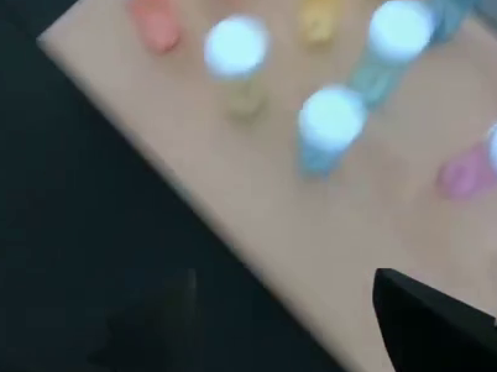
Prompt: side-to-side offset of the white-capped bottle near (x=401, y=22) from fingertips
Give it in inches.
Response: Right: 2.2 in.

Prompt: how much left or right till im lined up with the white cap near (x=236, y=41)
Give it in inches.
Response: Left: 0.6 in.

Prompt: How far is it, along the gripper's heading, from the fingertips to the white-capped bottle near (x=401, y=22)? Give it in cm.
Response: ~9.4 cm.

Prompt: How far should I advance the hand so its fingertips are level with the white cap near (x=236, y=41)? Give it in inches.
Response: ~3.8 in.

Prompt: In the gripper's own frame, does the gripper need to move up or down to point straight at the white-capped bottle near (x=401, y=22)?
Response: Up.

